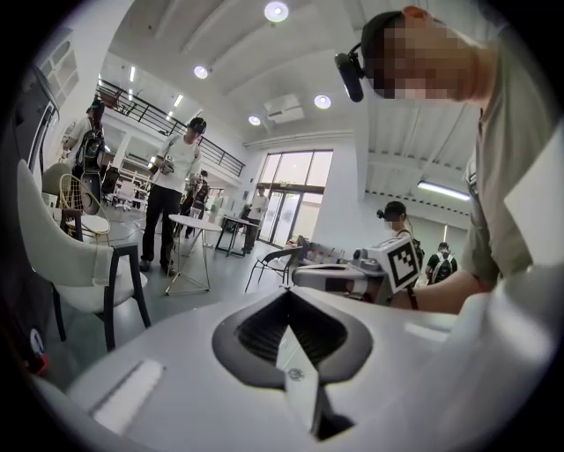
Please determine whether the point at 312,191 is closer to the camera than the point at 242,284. no
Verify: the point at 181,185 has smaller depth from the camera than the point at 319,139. yes
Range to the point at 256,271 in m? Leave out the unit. 2.11
